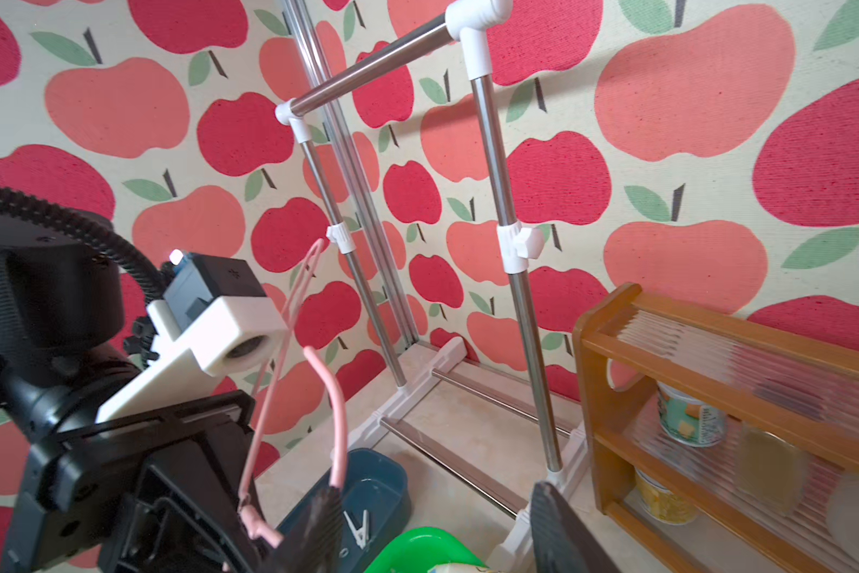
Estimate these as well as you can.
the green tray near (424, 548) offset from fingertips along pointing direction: 0.217 metres.
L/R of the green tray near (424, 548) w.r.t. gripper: Left.
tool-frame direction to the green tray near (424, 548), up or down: Down.
